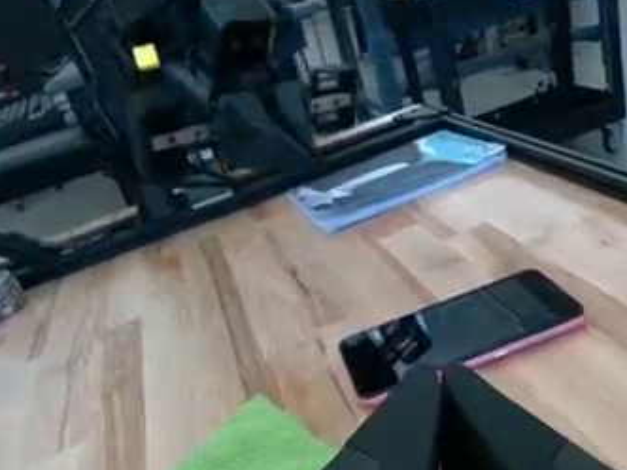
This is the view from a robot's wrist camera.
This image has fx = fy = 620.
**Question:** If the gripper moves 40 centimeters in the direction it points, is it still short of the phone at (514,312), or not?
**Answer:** No.

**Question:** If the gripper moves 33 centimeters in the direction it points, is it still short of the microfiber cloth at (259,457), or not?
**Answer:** No.

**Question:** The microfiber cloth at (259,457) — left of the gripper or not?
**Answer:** Yes.

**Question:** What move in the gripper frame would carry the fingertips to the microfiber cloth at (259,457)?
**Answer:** 7.2 centimeters to the left, 12.5 centimeters down and 15.5 centimeters forward.

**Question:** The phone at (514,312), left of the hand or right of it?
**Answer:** right

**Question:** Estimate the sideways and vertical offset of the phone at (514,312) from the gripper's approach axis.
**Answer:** 7.4 centimeters to the right and 9.9 centimeters down.

